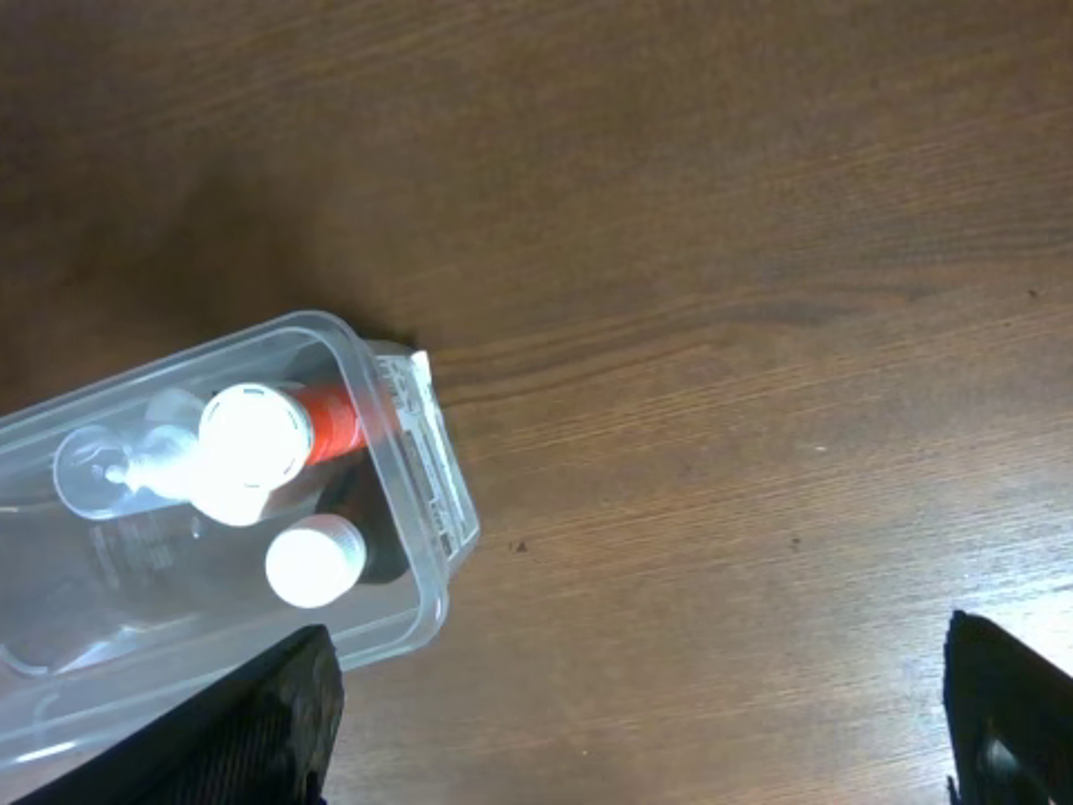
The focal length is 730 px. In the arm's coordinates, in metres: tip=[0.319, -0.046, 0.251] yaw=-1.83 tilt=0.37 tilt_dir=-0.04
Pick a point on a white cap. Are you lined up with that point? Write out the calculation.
White cap: pixel (318, 548)
Where the gripper would land: (661, 435)
Error right in the picture ≈ -0.117 m
Error up in the picture ≈ -0.029 m
Picture right, in the arm's axes = (cos(yaw), sin(yaw)) = (cos(-1.83), sin(-1.83)) = (-0.256, -0.967)
Picture up, in the arm's axes = (-sin(yaw), cos(yaw)) = (0.967, -0.256)
Move = error right · picture right + error up · picture up = -0.117 · (-0.256, -0.967) + (-0.029) · (0.967, -0.256) = (0.002, 0.121) m
New position = tip + move = (0.319, -0.046) + (0.002, 0.121) = (0.321, 0.075) m
Length of the move = √(0.002² + 0.121²) = 0.121 m
Lined up (within 0.02 m)? 0.121 ≥ 0.02, so no
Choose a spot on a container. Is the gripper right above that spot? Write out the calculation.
Container: pixel (79, 616)
Where the gripper would land: (661, 435)
Error right in the picture ≈ -0.318 m
Error up in the picture ≈ -0.105 m
Picture right, in the arm's axes = (cos(yaw), sin(yaw)) = (cos(-1.83), sin(-1.83)) = (-0.256, -0.967)
Picture up, in the arm's axes = (-sin(yaw), cos(yaw)) = (0.967, -0.256)
Move = error right · picture right + error up · picture up = -0.318 · (-0.256, -0.967) + (-0.105) · (0.967, -0.256) = (-0.020, 0.334) m
New position = tip + move = (0.319, -0.046) + (-0.020, 0.334) = (0.299, 0.288) m
Length of the move = √((-0.020)² + 0.334²) = 0.335 m
Lined up (within 0.02 m)? 0.335 ≥ 0.02, so no
